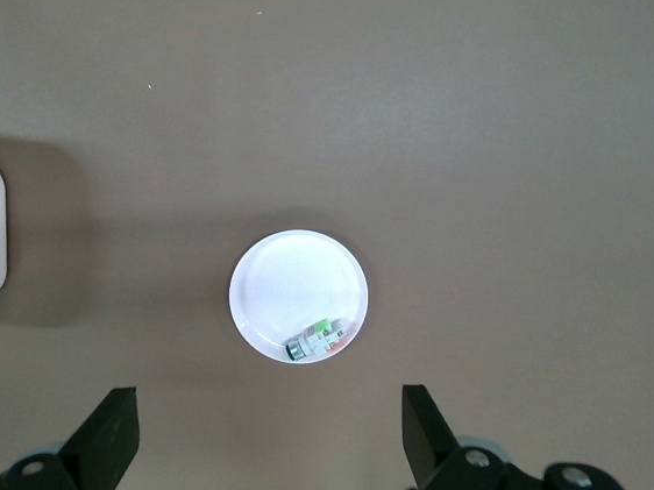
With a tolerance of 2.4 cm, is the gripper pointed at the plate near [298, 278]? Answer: no
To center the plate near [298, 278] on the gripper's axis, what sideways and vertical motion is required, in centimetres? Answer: right: 1.4 cm; down: 5.6 cm
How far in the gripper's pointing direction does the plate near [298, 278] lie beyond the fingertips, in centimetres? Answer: roughly 44.3 cm
